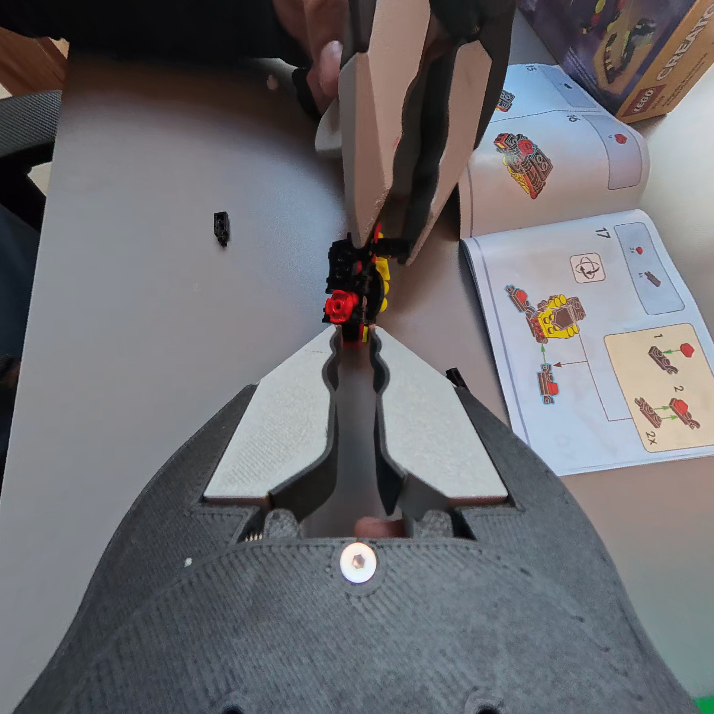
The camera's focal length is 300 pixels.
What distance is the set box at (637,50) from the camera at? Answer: About 165 mm from the camera.
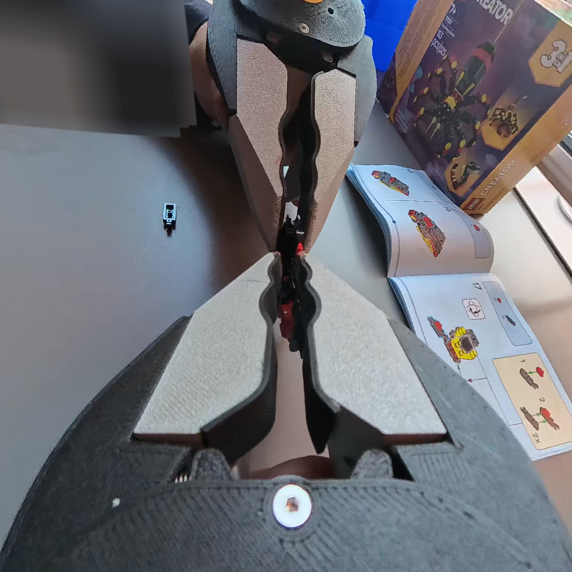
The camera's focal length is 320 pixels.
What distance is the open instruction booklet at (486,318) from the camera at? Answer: About 238 mm from the camera.
